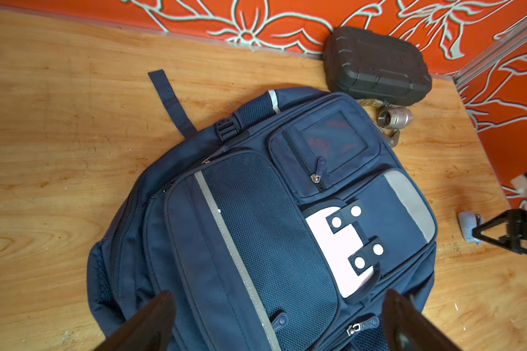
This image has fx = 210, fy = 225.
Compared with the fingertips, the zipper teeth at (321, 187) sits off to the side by seven centimetres right.
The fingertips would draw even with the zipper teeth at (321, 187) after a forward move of twenty-two centimetres.
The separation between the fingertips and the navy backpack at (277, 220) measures nineteen centimetres.
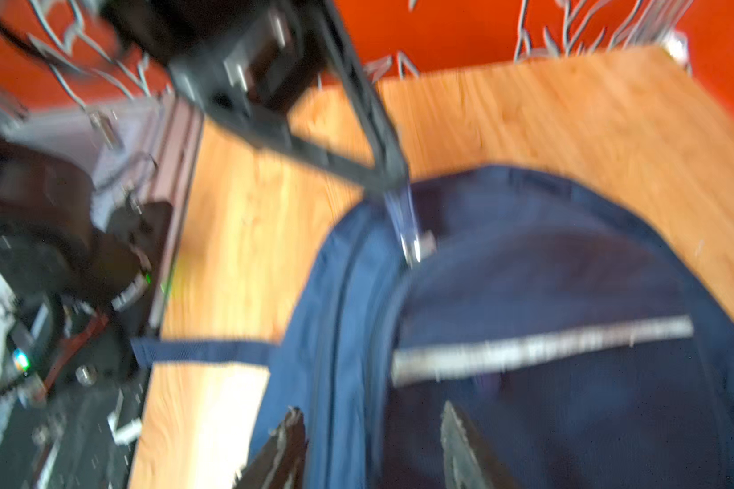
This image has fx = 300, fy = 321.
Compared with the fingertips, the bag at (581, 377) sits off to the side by fourteen centimetres right.
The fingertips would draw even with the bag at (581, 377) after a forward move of eight centimetres.
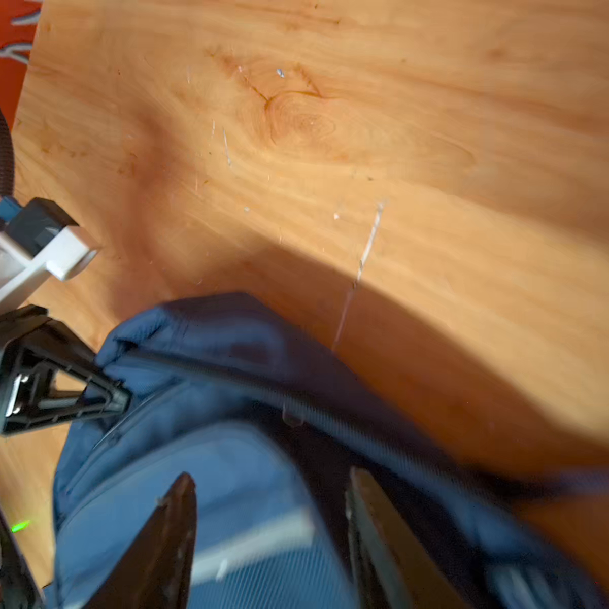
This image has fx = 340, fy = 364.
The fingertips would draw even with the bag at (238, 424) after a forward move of seven centimetres.
